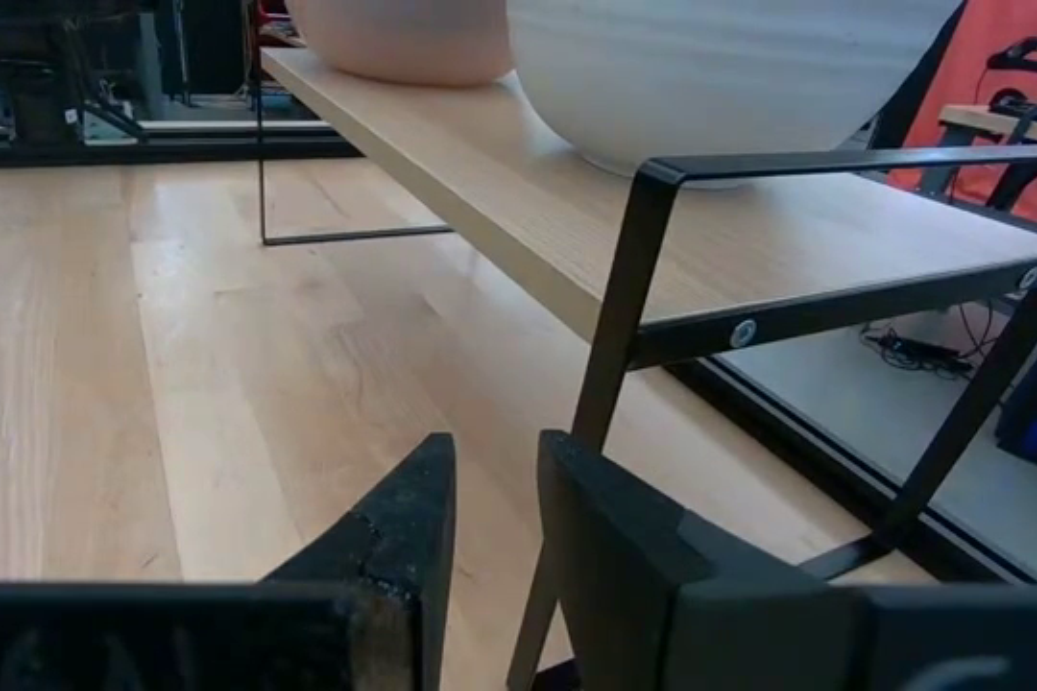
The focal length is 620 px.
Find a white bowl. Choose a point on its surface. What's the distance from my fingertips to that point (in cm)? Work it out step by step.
Where the fingertips would meet: at (492, 456), depth: about 10.9 cm
White bowl: at (657, 77), depth: about 19.4 cm
Ahead = object depth - fingertip depth = 19.4 - 10.9 = 8.5 cm
Right of the fingertips: about 6.0 cm
Down from the fingertips: about -10.4 cm
Straight-line distance = sqrt(ahead^2 + right^2 + down^2) = sqrt(8.5^2 + 6.0^2 + (-10.4)^2) = 14.7 cm
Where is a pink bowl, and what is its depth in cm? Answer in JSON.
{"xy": [411, 41], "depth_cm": 32.3}
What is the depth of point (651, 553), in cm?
6.3
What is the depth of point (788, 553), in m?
0.276
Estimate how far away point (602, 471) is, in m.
0.087
